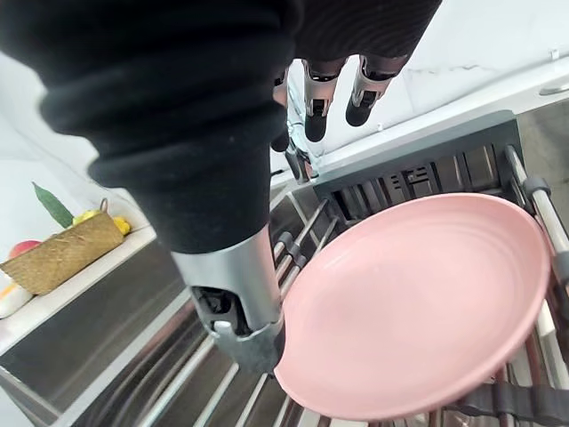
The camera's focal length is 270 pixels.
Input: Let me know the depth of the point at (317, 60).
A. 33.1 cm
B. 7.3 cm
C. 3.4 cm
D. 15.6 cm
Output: B
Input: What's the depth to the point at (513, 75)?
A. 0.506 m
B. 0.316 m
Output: B
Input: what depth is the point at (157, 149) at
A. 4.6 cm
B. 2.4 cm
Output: A
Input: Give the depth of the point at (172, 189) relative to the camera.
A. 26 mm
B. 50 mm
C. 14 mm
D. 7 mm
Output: B
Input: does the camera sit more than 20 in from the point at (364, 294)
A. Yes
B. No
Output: B
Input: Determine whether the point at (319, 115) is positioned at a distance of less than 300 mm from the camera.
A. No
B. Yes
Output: B
